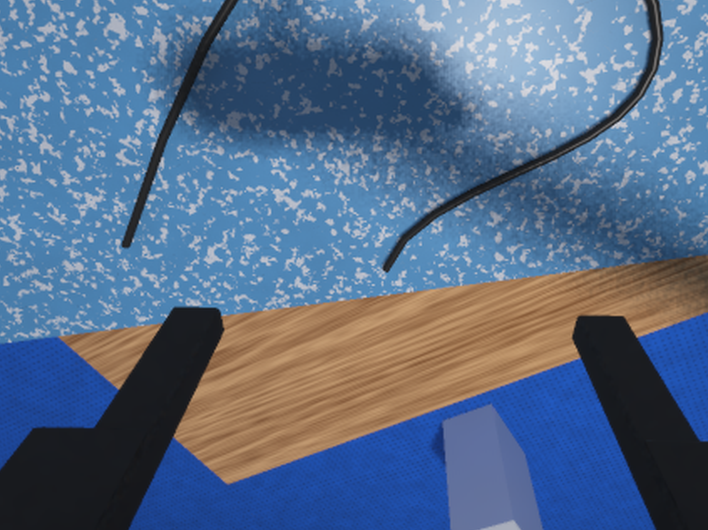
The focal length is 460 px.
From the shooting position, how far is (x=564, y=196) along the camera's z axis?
0.882ft

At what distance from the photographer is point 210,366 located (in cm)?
38.6

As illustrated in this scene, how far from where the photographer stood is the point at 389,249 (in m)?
0.306

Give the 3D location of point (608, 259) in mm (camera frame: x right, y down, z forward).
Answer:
(171, -5, 291)

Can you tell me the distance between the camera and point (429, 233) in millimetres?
295

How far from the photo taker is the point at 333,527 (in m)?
2.179

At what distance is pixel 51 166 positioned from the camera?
0.297m

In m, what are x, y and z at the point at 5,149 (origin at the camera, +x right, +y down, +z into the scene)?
(-0.208, -0.073, 0.294)

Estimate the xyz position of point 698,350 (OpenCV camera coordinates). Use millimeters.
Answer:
(1119, 267, 1429)

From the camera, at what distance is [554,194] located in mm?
269

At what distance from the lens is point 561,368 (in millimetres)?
1532

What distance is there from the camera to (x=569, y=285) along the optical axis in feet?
1.005
